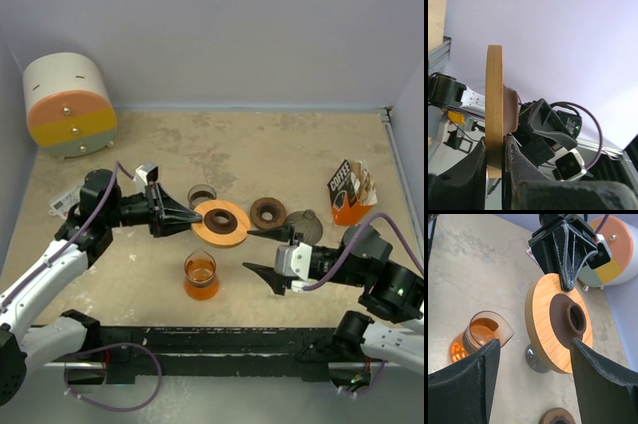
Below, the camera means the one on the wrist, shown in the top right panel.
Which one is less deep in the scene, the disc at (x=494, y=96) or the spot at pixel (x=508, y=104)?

The disc at (x=494, y=96).

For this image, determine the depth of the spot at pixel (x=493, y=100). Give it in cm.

Approx. 12.1 cm.

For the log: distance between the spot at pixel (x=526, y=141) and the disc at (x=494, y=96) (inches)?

Approx. 9.6 in.

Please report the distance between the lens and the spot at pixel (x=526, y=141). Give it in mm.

Approx. 352 mm.

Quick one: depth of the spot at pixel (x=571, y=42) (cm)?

Approx. 72.3 cm.

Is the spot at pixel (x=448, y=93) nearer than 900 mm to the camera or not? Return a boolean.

True

